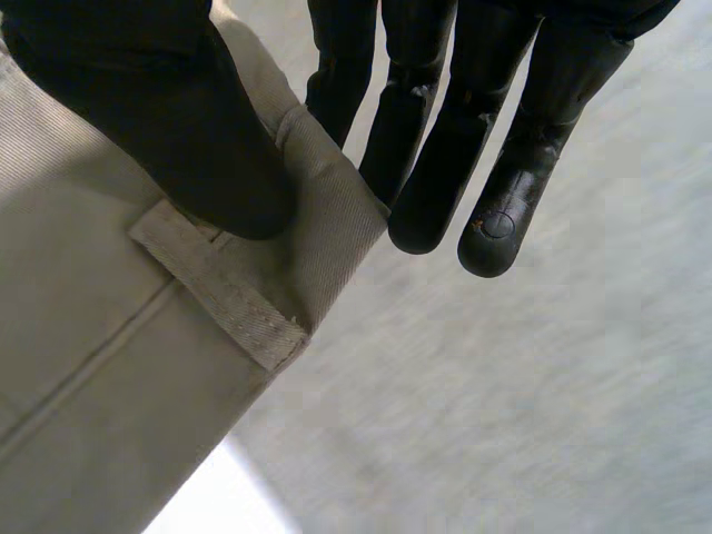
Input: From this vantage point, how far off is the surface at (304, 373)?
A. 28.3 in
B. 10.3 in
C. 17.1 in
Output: A.
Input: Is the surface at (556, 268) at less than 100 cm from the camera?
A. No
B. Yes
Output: B.
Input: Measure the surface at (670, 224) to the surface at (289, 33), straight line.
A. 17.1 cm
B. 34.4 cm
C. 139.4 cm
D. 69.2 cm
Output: D.
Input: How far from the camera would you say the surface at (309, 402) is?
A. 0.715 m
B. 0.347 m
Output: A.
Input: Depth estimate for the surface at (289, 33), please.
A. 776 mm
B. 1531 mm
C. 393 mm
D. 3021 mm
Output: A.
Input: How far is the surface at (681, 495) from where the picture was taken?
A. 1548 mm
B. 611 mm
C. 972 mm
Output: B.
